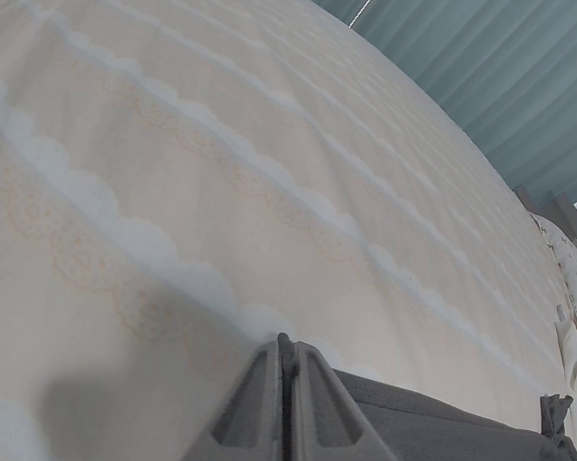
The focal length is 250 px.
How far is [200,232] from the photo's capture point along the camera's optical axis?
10.4cm

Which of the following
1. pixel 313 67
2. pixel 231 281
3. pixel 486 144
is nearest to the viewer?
pixel 231 281

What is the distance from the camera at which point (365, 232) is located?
0.531ft

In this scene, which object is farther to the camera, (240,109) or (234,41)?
(234,41)

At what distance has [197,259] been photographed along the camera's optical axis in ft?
0.320

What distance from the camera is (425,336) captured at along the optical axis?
0.473 feet

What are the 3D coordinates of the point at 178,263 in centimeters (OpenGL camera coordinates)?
(-4.2, -1.3, -9.3)

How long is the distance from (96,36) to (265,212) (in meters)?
0.178

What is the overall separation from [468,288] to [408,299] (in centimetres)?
10.8

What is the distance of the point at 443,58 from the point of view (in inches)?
36.98

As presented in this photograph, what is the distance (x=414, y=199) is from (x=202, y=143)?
0.197 metres

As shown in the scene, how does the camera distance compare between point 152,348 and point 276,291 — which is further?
point 276,291

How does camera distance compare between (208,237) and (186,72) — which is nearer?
(208,237)

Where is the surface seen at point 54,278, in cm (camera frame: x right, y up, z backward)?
(-7.8, -1.7, -6.6)

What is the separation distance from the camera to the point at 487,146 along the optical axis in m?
1.139

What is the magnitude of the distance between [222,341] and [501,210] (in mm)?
679

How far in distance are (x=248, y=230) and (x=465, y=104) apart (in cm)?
144.8

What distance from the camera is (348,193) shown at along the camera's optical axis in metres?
0.173

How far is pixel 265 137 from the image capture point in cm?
15.7

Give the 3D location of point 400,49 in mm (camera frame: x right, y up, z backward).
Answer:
(543, 863, -990)

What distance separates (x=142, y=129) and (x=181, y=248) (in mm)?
67

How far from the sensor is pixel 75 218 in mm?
78

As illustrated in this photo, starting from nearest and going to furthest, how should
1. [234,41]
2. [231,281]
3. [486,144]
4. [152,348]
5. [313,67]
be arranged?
1. [152,348]
2. [231,281]
3. [234,41]
4. [313,67]
5. [486,144]
